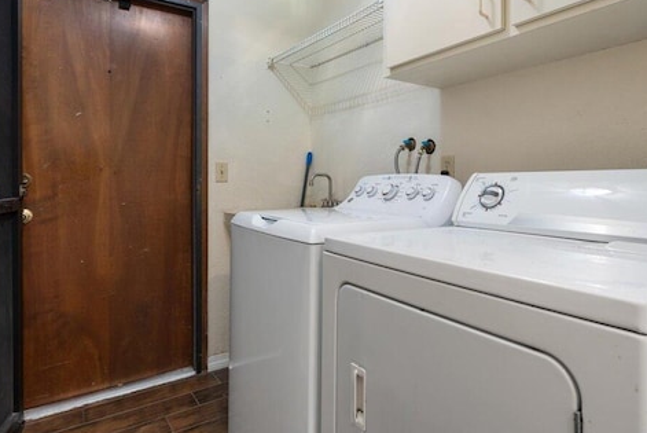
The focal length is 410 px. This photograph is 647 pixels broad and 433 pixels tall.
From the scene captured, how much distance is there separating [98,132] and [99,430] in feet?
4.52

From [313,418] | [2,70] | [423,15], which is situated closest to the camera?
[313,418]

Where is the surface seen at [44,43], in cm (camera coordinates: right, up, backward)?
(-130, 82, -198)

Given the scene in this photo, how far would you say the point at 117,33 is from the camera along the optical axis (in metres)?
2.14

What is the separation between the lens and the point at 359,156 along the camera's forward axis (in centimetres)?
227

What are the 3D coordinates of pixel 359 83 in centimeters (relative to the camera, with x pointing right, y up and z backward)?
(21, 76, -225)

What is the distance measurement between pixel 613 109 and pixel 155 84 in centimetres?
213

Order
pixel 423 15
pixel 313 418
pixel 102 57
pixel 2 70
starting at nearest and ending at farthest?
pixel 313 418 → pixel 423 15 → pixel 2 70 → pixel 102 57

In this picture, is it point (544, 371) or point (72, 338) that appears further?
point (72, 338)

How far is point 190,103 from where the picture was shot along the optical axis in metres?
2.34

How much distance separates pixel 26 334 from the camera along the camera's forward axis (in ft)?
6.79

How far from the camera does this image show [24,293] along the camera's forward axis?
2027 mm

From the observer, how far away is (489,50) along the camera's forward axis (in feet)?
4.07

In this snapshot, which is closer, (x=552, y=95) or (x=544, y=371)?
(x=544, y=371)

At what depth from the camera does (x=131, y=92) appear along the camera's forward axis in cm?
219

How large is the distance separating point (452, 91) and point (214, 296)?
5.62 feet

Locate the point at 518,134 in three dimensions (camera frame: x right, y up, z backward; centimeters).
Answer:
(74, 31, -147)

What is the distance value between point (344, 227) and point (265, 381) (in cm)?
58

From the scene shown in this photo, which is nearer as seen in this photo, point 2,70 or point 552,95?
point 552,95

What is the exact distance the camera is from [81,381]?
221cm

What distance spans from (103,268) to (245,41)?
1.48m

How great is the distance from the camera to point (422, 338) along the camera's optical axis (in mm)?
768

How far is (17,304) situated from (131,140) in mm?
896
